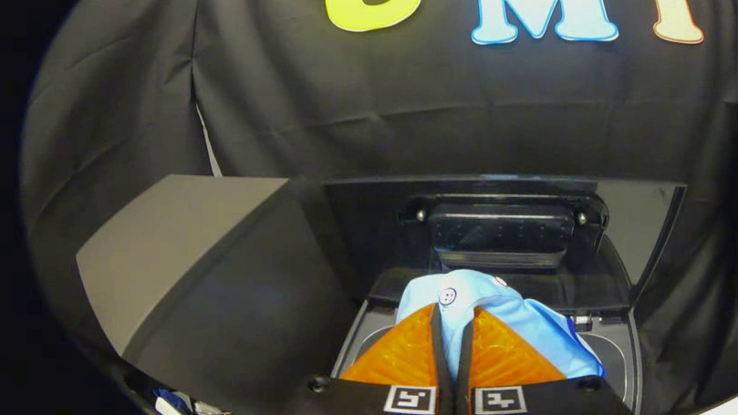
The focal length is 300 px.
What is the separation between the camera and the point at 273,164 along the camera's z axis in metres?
0.96

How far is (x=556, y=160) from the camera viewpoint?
0.66 meters

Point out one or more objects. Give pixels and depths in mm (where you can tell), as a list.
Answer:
- washing machine lid (641,223): 206 mm
- small white button (448,296): 134 mm
- grey slanted panel (187,248)
- light blue shirt (545,336)

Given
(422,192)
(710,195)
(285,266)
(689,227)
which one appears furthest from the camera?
(689,227)

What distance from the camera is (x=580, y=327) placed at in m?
0.28

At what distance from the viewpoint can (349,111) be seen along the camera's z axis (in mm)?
823

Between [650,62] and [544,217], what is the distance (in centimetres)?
65.3

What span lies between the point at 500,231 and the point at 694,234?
94.9 centimetres

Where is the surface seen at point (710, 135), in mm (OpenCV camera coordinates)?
(883, -215, 370)

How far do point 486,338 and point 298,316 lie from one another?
30.9 centimetres

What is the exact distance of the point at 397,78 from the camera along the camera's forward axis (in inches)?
28.53

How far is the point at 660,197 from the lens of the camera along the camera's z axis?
0.18 metres

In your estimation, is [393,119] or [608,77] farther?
[393,119]

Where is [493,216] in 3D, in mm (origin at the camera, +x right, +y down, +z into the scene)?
(117, 11, 265)

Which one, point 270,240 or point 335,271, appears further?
point 335,271

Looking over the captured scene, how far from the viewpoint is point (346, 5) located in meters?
0.66

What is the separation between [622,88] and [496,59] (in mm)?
333

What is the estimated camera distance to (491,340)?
9.6cm
